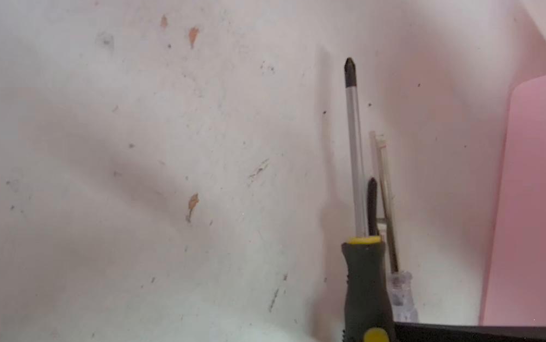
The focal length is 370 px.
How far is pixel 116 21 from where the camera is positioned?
5.10 inches

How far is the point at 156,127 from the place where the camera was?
135 millimetres

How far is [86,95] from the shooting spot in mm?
120

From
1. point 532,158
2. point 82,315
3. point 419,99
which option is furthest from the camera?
point 532,158

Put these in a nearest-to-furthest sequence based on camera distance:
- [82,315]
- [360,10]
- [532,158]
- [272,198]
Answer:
1. [82,315]
2. [272,198]
3. [360,10]
4. [532,158]

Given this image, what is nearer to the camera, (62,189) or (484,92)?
(62,189)

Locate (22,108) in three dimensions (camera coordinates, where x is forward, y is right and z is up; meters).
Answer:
(0.108, -0.079, 0.018)

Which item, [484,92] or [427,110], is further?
[484,92]

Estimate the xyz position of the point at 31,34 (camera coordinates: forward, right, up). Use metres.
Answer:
(0.112, -0.078, 0.041)

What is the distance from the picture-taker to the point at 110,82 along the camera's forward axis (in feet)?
0.41

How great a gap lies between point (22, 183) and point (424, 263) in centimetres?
22.1

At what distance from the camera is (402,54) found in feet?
0.78

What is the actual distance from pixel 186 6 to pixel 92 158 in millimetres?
69

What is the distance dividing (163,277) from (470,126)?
0.800 ft

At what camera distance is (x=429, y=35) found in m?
0.26

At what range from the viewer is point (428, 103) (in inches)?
9.88

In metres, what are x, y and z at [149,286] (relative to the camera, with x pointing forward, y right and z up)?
(0.128, -0.046, -0.040)

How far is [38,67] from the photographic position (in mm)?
112

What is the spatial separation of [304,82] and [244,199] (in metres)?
0.07

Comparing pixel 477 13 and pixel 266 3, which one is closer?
pixel 266 3

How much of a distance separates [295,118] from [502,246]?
19.7cm

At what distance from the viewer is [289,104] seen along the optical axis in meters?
0.18

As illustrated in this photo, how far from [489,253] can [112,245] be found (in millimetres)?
272
